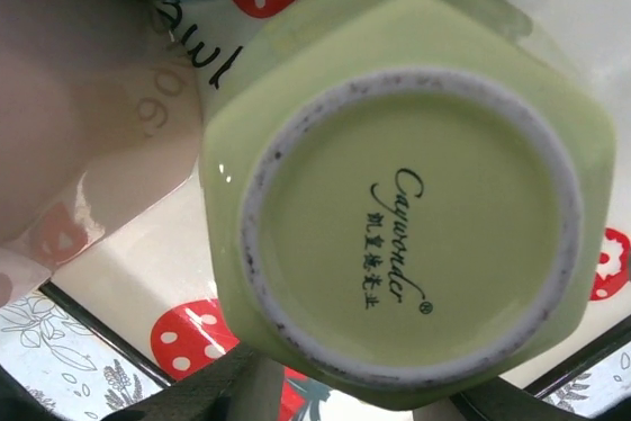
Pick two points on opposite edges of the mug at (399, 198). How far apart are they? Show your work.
Real size ≈ 6.6 cm
Endpoints: (205, 198), (607, 198)
Size in pixels = 607 - 205 = 402 px
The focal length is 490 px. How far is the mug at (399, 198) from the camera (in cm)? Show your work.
Distance from the camera = focal length × real size / size in pixels = 490 × 6.6 / 402 = 8.0 cm
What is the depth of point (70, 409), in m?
0.221
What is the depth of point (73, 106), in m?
0.093
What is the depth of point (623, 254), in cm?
18.6
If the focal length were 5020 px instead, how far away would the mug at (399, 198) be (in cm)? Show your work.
Distance from the camera = focal length × real size / size in pixels = 5020 × 6.6 / 402 = 82.4 cm
